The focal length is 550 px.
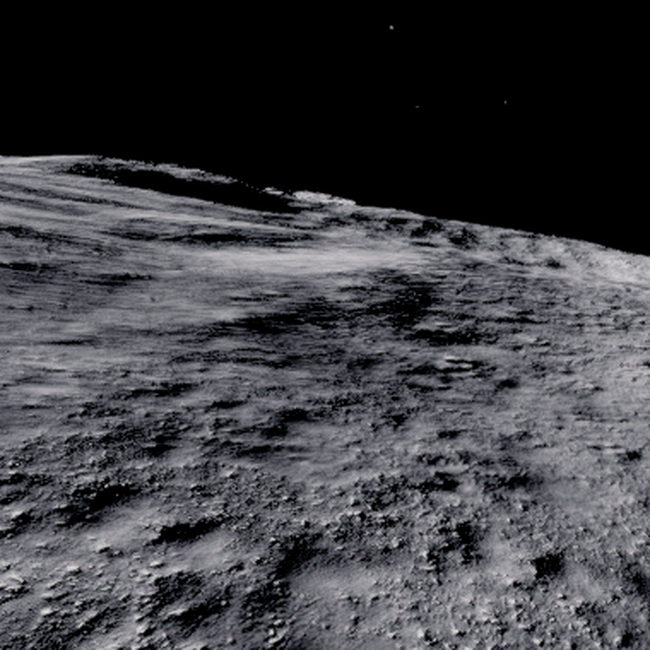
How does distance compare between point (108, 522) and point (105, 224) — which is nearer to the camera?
point (108, 522)

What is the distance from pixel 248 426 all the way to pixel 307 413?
149cm

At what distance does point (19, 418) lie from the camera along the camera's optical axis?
8.14m

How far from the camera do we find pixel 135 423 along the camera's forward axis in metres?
8.67

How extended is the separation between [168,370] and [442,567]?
7.03m

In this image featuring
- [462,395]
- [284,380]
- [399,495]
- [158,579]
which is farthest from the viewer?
[462,395]

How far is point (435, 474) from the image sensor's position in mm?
8699

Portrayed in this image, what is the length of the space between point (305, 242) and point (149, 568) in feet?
132

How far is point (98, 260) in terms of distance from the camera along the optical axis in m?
21.9

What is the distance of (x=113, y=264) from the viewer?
21.8 m

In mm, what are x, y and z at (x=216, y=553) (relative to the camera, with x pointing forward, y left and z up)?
(5877, 981, -2172)

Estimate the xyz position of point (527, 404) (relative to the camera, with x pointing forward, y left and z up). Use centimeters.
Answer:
(1358, -519, -199)

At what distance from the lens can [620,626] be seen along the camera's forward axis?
5.62 metres

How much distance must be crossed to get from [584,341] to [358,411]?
14943 millimetres

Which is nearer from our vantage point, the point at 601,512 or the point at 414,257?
the point at 601,512

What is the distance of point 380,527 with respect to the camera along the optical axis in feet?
22.5

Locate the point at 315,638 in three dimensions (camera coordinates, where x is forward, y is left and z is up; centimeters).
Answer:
(492, 2, -254)

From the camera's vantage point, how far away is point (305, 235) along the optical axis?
50210 millimetres

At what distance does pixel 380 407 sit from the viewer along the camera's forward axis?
11.6m

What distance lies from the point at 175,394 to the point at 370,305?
511 inches

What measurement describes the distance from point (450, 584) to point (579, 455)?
594 cm

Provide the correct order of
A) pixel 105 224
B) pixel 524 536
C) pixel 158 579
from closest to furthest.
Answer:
1. pixel 158 579
2. pixel 524 536
3. pixel 105 224

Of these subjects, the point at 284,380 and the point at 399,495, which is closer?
the point at 399,495
